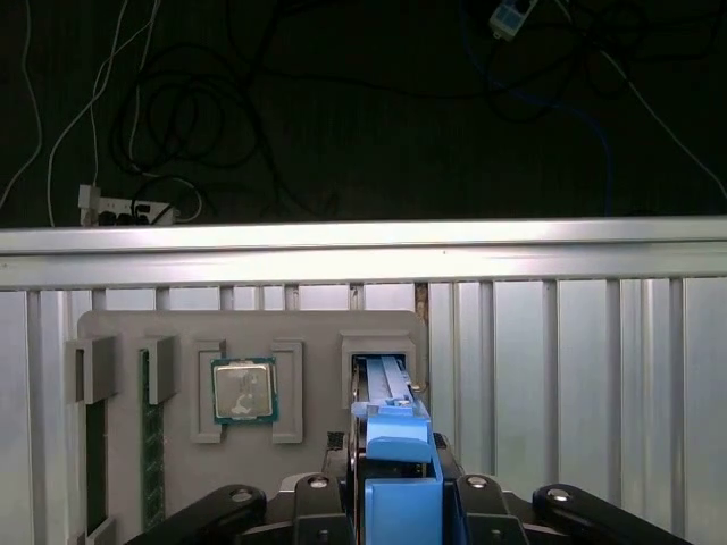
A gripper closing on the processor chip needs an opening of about 1.4 inches.
